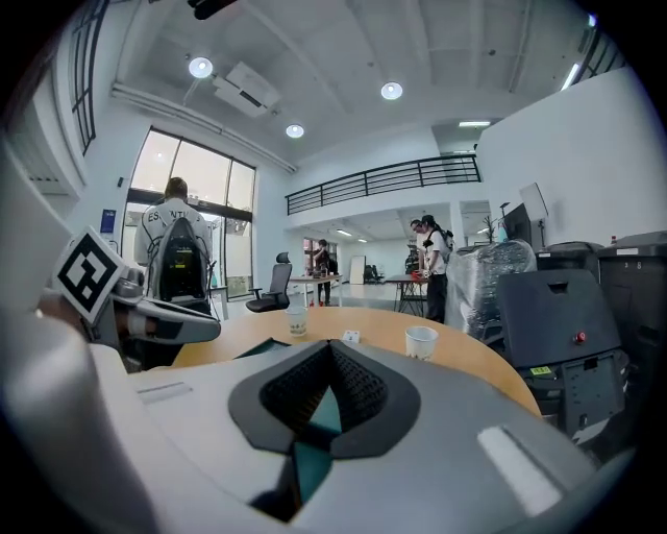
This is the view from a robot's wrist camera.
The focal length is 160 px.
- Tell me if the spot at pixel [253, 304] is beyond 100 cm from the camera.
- yes
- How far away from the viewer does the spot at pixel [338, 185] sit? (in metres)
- Roughly 4.569 m.
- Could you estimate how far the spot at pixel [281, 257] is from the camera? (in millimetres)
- Close to 2397 mm.
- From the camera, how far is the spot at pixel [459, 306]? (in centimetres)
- 87.2 cm or so.
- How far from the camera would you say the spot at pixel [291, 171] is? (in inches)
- It's 215.3 in away.
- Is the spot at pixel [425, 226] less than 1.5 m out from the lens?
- no
